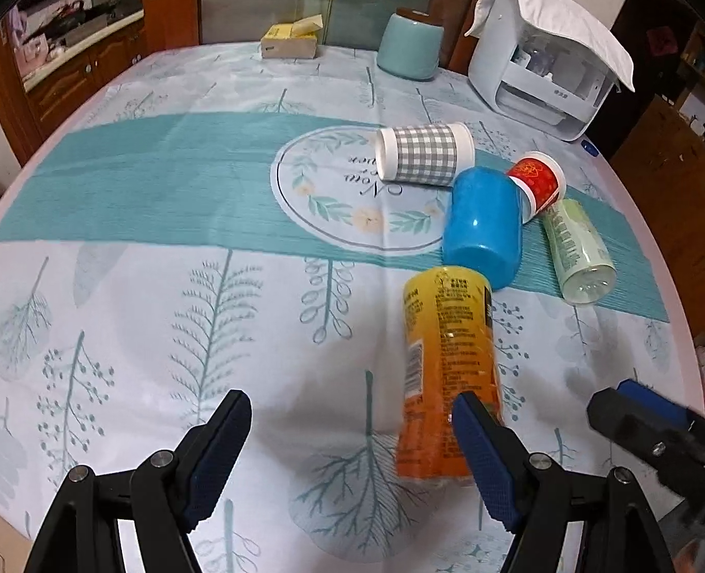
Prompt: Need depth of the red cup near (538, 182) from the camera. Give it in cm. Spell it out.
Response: twenty-eight centimetres

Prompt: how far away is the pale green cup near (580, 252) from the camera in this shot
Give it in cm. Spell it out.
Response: twenty-five centimetres

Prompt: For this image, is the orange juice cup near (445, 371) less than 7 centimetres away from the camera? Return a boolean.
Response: false

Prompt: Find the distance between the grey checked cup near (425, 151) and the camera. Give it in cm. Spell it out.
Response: twenty-seven centimetres

